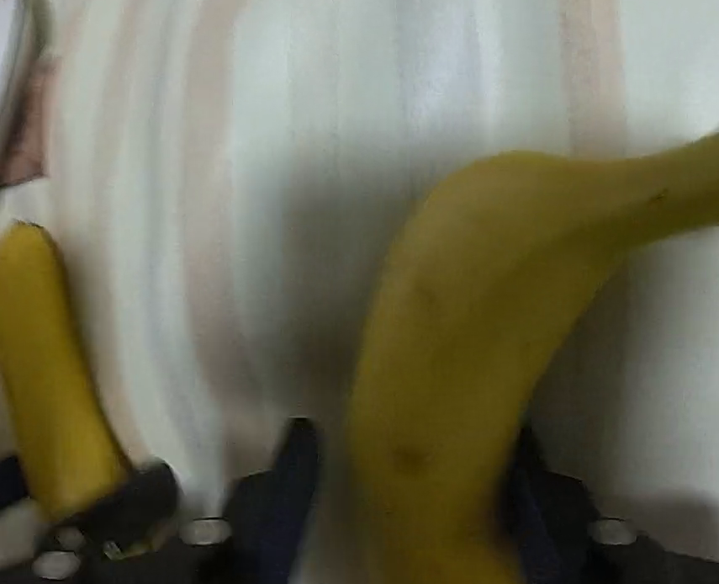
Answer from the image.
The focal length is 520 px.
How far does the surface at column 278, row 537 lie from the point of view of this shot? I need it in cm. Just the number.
8.4
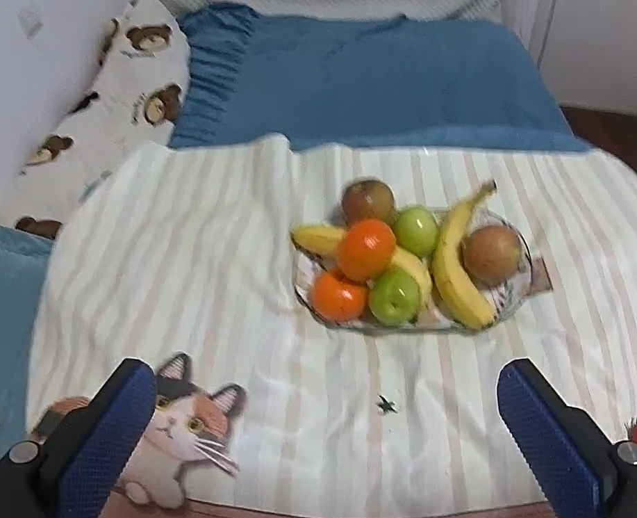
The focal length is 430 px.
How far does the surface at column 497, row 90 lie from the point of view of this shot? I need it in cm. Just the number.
112.4
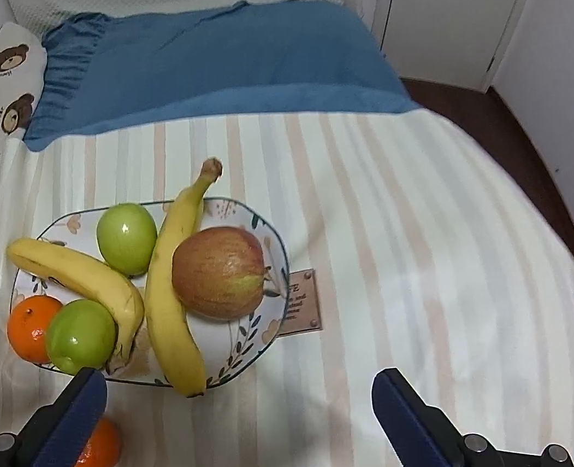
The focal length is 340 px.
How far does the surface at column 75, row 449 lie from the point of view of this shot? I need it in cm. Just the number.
6.5
